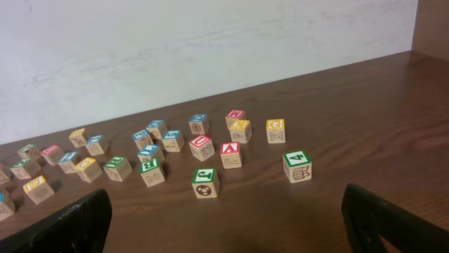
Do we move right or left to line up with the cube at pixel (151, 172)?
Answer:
Left
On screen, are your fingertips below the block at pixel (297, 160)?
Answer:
Yes
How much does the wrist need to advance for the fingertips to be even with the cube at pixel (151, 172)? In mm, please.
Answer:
219 mm
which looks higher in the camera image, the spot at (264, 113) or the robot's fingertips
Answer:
The spot at (264, 113)
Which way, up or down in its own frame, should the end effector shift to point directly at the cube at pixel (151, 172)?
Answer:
Down
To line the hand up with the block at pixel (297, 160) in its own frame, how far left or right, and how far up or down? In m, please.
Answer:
Right: 0.099 m, then down: 0.098 m
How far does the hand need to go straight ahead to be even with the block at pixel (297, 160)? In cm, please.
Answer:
18.7 cm
